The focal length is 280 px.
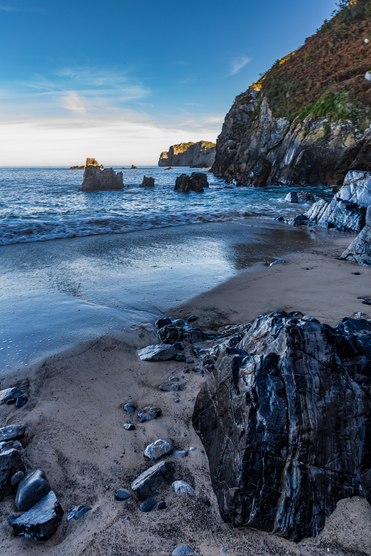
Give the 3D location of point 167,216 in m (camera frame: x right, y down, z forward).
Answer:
(-1.01, -3.44, 15.64)

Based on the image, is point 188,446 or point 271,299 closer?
point 188,446

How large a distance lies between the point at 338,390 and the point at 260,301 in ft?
9.47

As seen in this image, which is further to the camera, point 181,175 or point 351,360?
point 181,175

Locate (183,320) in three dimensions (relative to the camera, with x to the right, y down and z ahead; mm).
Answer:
(-32, 633, 4184)

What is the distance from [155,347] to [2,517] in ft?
6.68

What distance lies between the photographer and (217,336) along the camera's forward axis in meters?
3.80

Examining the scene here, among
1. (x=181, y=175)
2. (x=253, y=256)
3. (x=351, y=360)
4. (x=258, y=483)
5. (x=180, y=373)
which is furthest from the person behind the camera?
(x=181, y=175)

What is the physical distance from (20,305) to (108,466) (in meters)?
3.66

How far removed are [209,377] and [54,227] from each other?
469 inches

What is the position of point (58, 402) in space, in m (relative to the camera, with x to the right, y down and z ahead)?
(-1.27, 1.24, 2.80)

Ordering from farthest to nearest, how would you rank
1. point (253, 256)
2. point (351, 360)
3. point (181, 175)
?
point (181, 175) > point (253, 256) > point (351, 360)

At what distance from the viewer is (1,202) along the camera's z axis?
21.9 metres

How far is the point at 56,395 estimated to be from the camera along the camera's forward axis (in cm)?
289

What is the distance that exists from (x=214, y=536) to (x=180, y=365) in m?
1.75

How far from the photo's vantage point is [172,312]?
180 inches

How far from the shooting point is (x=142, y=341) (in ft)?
12.5

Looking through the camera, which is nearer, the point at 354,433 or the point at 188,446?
the point at 354,433

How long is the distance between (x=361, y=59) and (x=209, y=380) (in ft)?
130

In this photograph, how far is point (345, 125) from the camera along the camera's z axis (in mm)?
25406

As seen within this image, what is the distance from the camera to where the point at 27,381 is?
122 inches

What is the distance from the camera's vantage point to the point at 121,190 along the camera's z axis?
116 ft

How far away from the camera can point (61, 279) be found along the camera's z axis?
6125mm
